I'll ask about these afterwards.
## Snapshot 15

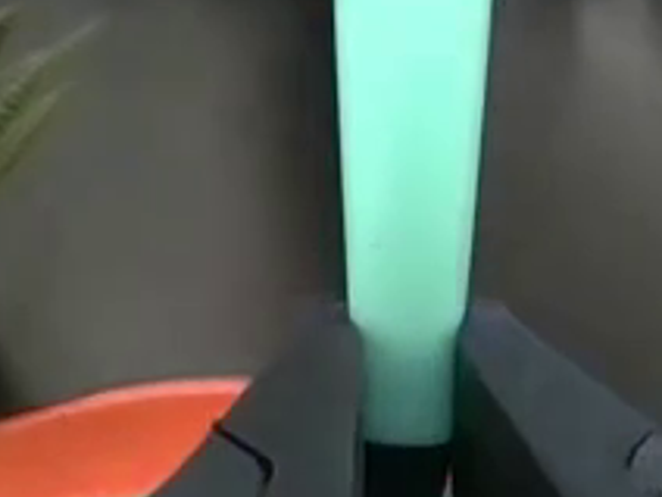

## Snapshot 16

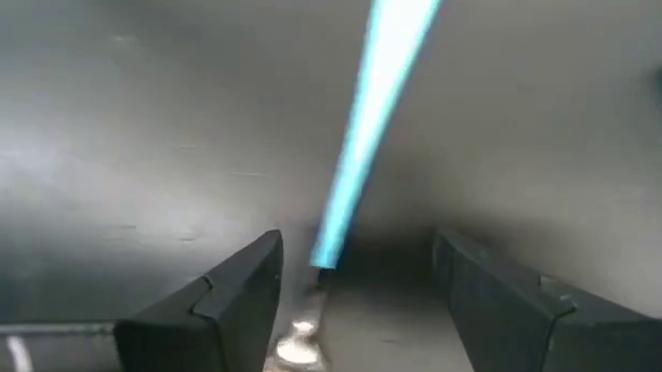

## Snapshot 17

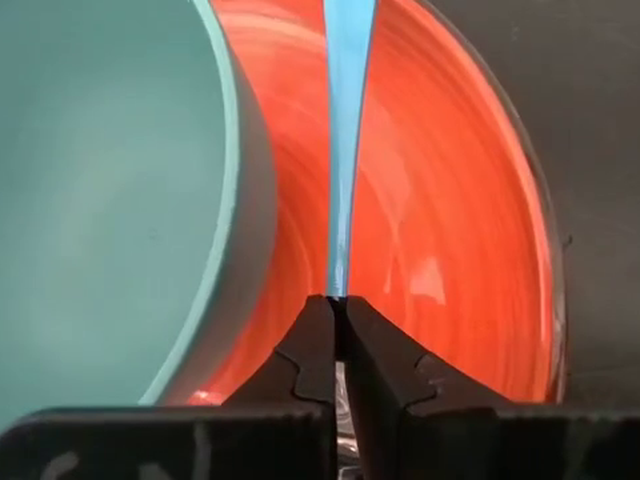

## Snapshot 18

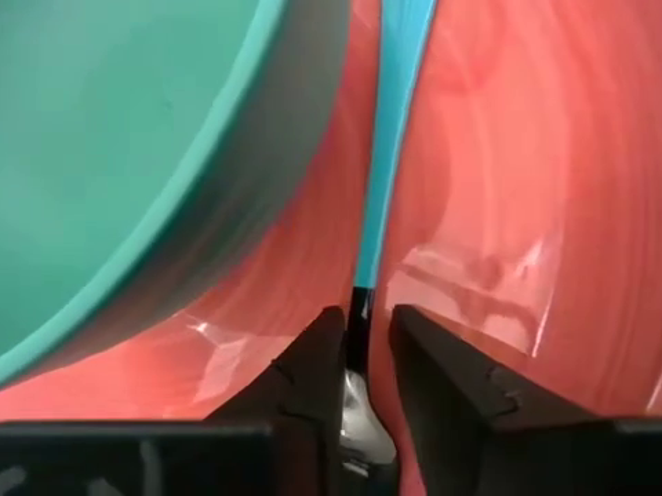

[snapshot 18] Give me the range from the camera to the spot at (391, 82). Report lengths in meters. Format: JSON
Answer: {"result_m": 0.112}
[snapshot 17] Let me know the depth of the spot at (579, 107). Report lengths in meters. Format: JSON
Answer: {"result_m": 0.145}
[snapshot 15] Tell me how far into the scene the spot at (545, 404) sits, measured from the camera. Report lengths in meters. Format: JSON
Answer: {"result_m": 0.080}
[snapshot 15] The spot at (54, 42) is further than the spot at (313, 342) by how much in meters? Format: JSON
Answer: {"result_m": 0.259}
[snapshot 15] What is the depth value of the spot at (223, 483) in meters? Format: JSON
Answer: {"result_m": 0.067}
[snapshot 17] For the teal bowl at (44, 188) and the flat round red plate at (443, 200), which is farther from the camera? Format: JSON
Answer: {"result": "teal bowl"}
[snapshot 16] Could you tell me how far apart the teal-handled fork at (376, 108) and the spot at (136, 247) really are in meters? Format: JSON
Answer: {"result_m": 0.111}
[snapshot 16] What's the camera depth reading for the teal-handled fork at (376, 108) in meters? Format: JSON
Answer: {"result_m": 0.124}
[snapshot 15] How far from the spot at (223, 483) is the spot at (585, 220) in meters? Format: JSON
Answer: {"result_m": 0.253}
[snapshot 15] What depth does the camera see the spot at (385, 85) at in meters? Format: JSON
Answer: {"result_m": 0.090}
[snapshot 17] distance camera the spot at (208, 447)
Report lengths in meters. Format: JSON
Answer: {"result_m": 0.035}
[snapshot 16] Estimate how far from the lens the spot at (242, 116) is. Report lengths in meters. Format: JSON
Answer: {"result_m": 0.136}
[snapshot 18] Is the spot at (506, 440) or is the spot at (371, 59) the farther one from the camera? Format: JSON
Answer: {"result": "spot at (371, 59)"}
